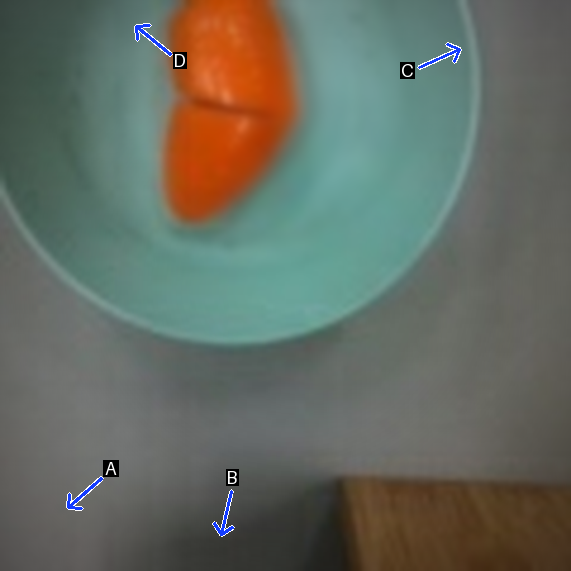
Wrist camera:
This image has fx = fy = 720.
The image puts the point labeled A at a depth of 0.274 metres.
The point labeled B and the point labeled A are 0.059 metres apart.
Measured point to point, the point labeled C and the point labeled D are 0.098 metres apart.
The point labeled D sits 0.221 metres from the camera.
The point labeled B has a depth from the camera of 0.284 metres.
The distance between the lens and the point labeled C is 0.192 metres.
